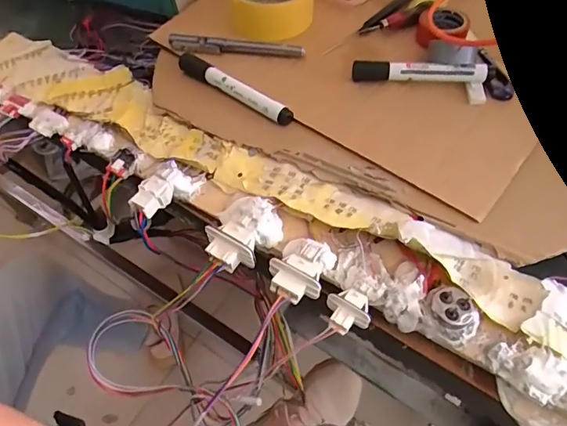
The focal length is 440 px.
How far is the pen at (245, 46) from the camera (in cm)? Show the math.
Opposite edges: (168, 41), (304, 54)
Real span across the line of sight ≈ 14.1 cm
Span in pixels = √((304 - 168)² + (54 - 41)²) = 137 px
Depth = focal length · real span / span in pixels = 440 · 14.1 / 137 = 45.3 cm
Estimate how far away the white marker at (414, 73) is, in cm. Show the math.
Opposite edges: (351, 72), (495, 73)
Real span across the line of sight ≈ 13.7 cm
Span in pixels = √((495 - 351)² + (73 - 72)²) = 144 px
Depth = focal length · real span / span in pixels = 440 · 13.7 / 144 = 41.9 cm
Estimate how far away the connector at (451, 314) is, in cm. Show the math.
Opposite edges: (441, 285), (466, 340)
Real span across the line of sight ≈ 4.1 cm
Span in pixels = √((466 - 441)² + (340 - 285)²) = 60 px
Depth = focal length · real span / span in pixels = 440 · 4.1 / 60 = 30.1 cm
